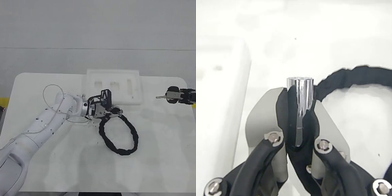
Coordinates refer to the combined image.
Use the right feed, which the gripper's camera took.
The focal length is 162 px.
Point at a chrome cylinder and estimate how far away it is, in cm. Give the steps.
Pixel: (300, 97)
Opposite edges: (300, 77), (300, 145)
Apparent size = 145 - 77 = 68 px
Real size ~ 4.7 cm
Depth = focal length * real size / apparent size = 162 * 4.7 / 68 = 11.2 cm
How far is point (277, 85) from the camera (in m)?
0.249
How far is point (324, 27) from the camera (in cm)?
32.4
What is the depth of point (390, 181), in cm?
17.9
